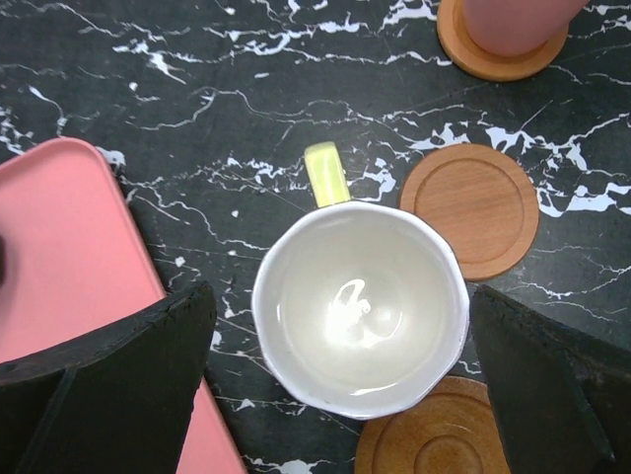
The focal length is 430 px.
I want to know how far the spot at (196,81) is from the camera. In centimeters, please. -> 31.5 cm.
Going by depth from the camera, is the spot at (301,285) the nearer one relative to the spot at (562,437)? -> No.
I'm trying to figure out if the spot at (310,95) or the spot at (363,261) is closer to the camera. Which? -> The spot at (363,261).
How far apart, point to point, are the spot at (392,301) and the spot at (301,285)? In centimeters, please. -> 4.2 cm.
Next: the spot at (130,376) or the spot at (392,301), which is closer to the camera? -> The spot at (130,376).
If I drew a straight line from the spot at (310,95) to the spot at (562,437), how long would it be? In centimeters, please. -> 26.6 cm.
